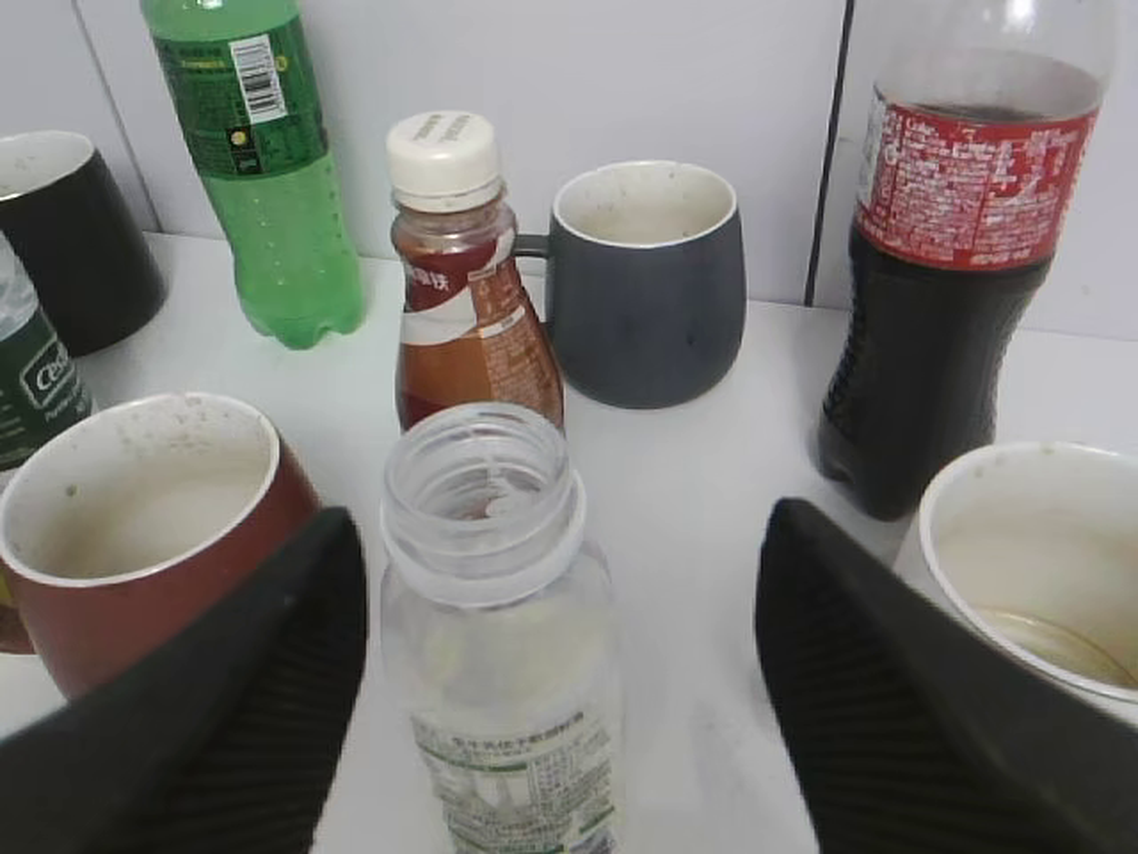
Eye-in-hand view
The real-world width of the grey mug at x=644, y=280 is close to 8.3 cm.
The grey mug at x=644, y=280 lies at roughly 33.3 cm from the camera.
